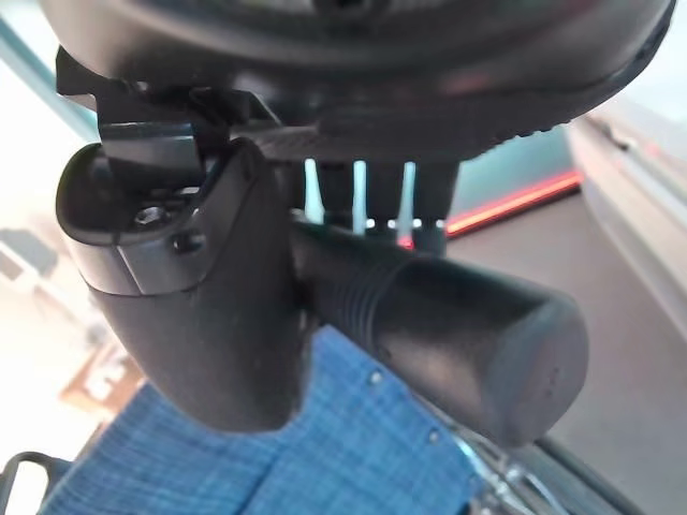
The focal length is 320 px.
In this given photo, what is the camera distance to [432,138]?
0.071 m

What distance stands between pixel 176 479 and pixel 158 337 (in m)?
0.116

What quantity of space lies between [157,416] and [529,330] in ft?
0.478

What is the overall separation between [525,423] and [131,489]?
0.168 m

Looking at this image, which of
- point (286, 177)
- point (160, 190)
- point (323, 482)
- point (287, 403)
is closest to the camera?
point (160, 190)

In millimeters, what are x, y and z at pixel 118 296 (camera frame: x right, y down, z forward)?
(-41, 6, 60)

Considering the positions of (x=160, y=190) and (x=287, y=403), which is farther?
(x=287, y=403)

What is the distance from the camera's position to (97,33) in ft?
0.155

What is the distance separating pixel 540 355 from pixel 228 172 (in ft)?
0.226

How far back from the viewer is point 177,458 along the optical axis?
0.457ft

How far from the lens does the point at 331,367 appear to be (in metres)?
0.196

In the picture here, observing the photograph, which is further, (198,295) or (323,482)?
(323,482)

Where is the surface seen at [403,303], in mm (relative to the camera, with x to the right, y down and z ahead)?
(14, 8, 74)

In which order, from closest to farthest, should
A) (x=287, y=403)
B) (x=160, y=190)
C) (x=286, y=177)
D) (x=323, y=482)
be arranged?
(x=160, y=190) → (x=287, y=403) → (x=286, y=177) → (x=323, y=482)

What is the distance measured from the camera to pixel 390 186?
0.117 m

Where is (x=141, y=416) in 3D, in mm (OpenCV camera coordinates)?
(-86, 64, 139)

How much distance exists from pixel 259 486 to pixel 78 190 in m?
0.166

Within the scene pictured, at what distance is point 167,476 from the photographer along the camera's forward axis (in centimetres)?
14.1

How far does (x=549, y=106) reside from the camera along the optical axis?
0.061 m

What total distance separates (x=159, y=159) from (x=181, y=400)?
54 mm

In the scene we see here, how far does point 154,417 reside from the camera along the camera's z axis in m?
0.138

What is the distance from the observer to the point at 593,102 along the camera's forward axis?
6.2 cm
